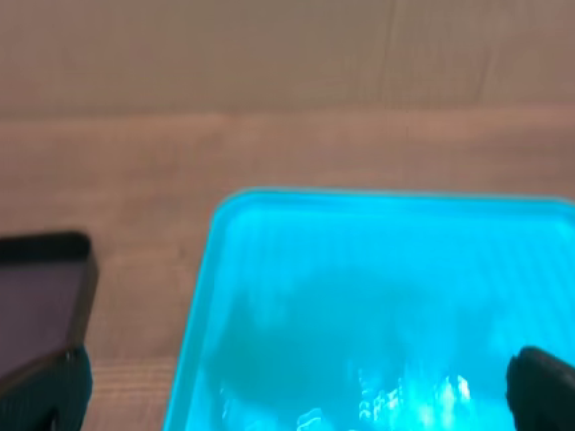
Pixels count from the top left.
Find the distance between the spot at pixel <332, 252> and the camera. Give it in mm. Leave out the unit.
440

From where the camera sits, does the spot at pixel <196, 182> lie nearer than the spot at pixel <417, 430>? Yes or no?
No

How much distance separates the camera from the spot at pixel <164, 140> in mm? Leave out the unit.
581

